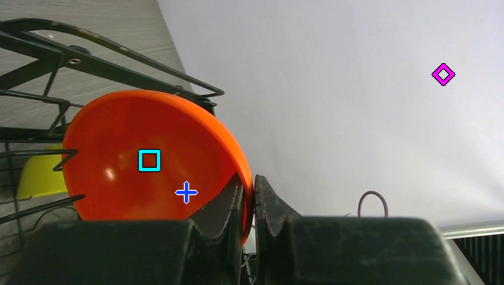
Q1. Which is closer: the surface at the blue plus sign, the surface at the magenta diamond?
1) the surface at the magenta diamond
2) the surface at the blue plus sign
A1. 2

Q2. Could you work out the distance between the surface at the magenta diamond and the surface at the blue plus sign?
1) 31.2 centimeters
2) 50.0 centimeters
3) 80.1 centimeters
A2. 3

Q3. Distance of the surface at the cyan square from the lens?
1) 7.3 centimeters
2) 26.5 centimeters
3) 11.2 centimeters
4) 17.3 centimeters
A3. 4

